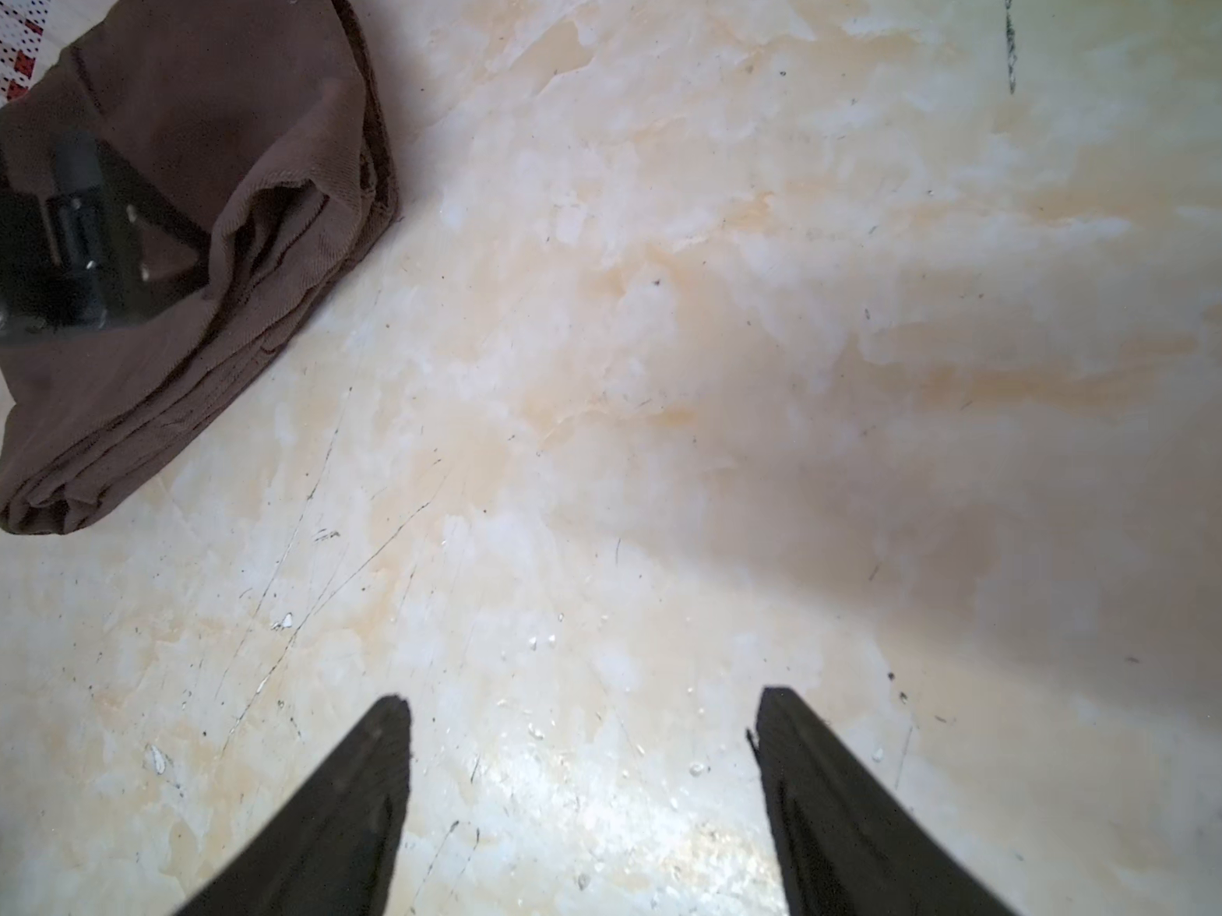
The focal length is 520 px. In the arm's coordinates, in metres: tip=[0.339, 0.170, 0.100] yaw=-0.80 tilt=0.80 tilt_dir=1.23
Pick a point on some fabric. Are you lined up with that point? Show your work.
Fabric: at (129, 395)
Where the gripper would land if it went straight down: (688, 669)
Offset right in the picture: about -0.297 m
Offset up in the picture: about 0.117 m
Picture right, in the arm's axes = (cos(yaw), sin(yaw)) = (cos(-0.80), sin(-0.80)) = (0.697, -0.717)
Picture up, in the arm's axes = (-sin(yaw), cos(yaw)) = (0.717, 0.697)
Move = offset right * picture right + offset up * picture up = -0.297 * (0.697, -0.717) + 0.117 * (0.717, 0.697) = (-0.123, 0.294) m
New position = tip + move = (0.339, 0.170) + (-0.123, 0.294) = (0.216, 0.464) m
Distance to move = sqrt((-0.123)^2 + 0.294^2) = 0.319 m
Lined up (within 0.02 m)? 0.319 >= 0.02, so no
